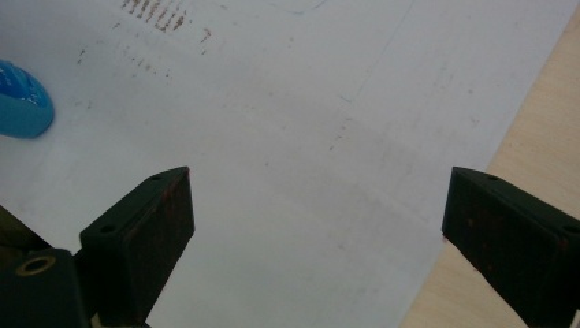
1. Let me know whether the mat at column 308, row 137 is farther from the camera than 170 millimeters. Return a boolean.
true
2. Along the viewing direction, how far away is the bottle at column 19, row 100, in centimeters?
about 23.7 centimeters
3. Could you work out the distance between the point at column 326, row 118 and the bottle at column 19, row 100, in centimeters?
about 24.6 centimeters
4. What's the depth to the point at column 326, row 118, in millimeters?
about 241 millimeters
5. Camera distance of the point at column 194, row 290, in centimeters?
about 22.6 centimeters
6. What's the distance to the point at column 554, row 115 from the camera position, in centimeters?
about 22.6 centimeters
